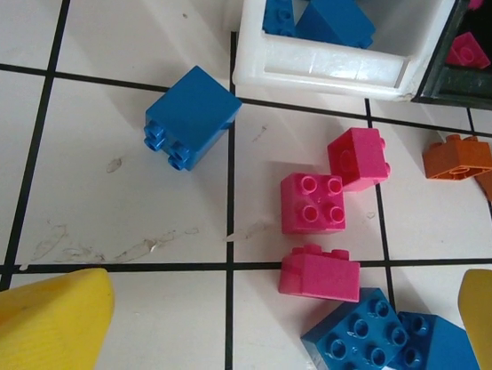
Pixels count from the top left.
**Point to a white tray, then give the depth in cm.**
326,68, 21 centimeters

